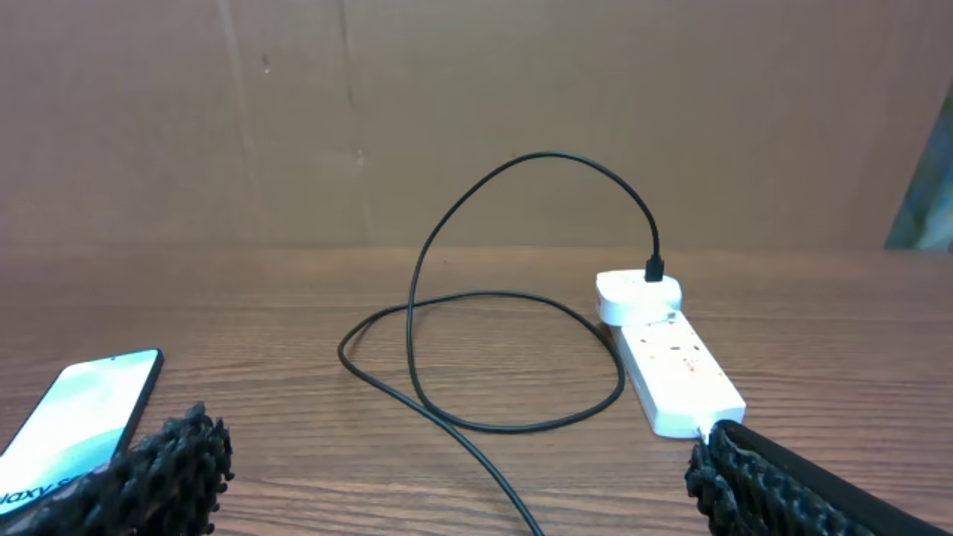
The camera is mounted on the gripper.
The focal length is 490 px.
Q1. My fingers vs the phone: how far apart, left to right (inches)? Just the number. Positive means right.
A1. -11.1

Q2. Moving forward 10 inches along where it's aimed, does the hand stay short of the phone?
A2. no

